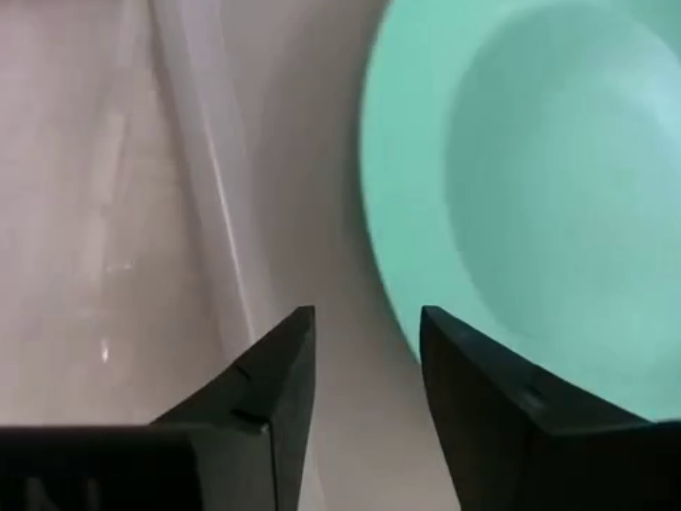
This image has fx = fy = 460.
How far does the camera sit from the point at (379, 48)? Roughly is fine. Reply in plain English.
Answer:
The point at (379, 48) sits 14 cm from the camera.
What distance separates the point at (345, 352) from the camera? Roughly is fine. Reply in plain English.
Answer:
The point at (345, 352) has a depth from the camera of 16 cm.
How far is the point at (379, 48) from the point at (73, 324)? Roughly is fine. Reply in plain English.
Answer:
Taking depth into account, the point at (379, 48) and the point at (73, 324) are 12 cm apart.
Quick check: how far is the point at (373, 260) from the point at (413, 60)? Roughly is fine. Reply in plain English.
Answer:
Straight-line distance, the point at (373, 260) to the point at (413, 60): 7 cm.
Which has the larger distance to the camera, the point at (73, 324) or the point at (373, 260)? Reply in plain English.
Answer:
In terms of distance to the camera, between the point at (73, 324) and the point at (373, 260) the larger belongs to the point at (373, 260).
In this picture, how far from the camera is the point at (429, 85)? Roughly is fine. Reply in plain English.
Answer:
Measured from the camera, the point at (429, 85) is 16 cm away.
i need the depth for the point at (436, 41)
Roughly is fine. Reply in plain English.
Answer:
The photo places the point at (436, 41) at a depth of 16 cm.
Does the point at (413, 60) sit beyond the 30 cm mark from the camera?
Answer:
no
